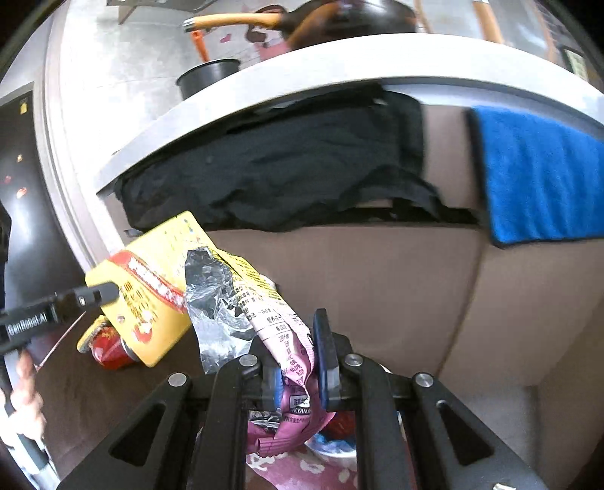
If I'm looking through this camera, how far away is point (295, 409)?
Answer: ~8.4 centimeters.
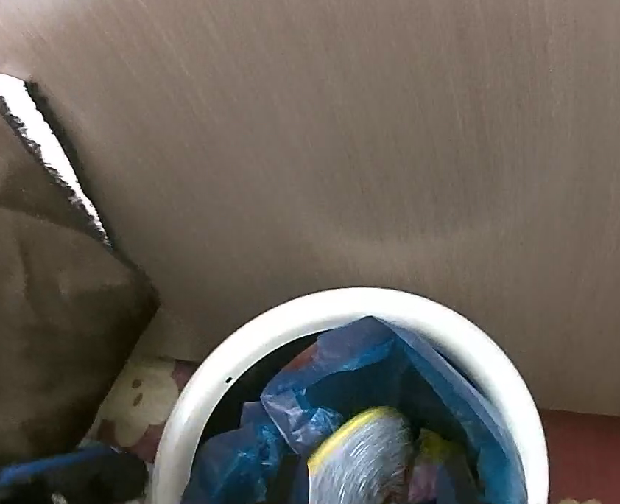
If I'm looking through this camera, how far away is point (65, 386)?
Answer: ~24.1 centimeters.
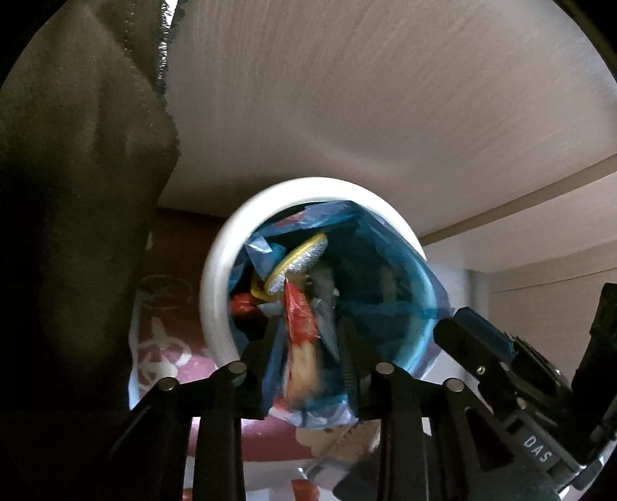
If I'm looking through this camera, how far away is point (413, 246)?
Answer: ~23.5 centimeters.
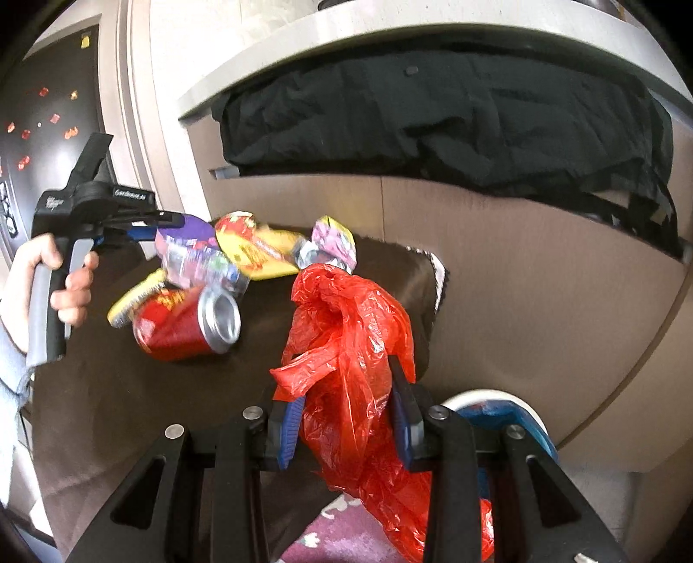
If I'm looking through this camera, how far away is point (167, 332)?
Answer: ~19.9 centimeters.
